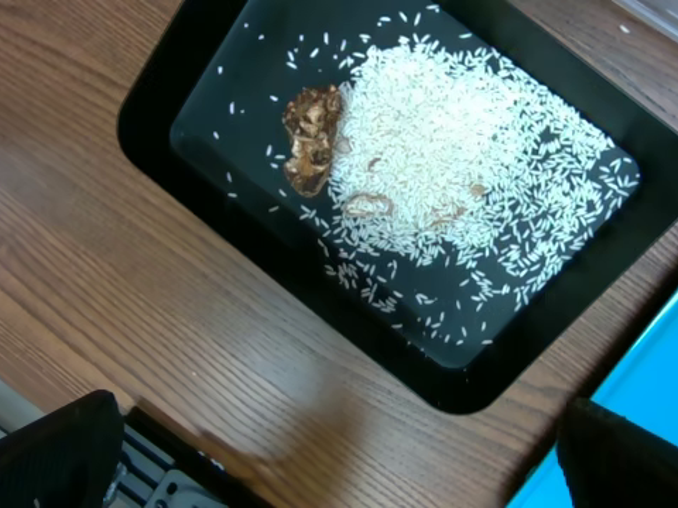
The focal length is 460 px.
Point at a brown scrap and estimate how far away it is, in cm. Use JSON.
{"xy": [311, 134], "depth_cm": 25.7}
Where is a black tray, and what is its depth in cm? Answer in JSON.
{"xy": [150, 120], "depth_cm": 27.9}
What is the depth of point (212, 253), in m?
0.311
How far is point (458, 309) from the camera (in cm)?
28.6
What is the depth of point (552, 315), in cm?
25.6
